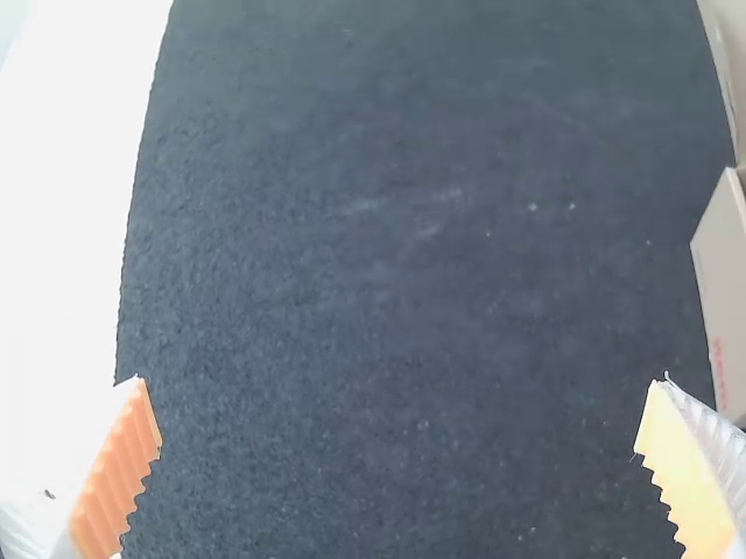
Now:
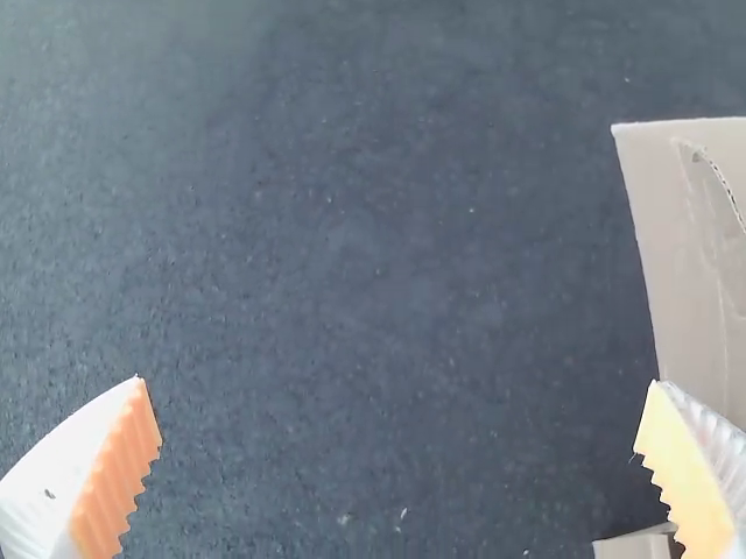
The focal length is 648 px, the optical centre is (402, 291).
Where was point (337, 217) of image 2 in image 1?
[529, 52]
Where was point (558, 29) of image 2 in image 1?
out of view
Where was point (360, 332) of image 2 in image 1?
[546, 109]
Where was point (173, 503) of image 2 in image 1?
[409, 193]
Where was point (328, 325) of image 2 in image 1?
[525, 104]
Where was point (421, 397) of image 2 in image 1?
[583, 146]
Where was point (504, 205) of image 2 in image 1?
[631, 62]
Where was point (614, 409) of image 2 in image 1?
[699, 173]
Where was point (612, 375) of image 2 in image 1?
[697, 156]
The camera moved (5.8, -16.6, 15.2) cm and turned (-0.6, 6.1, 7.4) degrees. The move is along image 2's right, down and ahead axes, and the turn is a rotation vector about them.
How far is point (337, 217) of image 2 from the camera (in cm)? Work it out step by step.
Same point in image 1: (529, 52)
Lens distortion: too large to triangulate
Depth ≈ 32.6 cm
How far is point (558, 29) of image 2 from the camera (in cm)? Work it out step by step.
Same point in image 1: out of view, so can't triangulate
Depth ≈ 37.6 cm
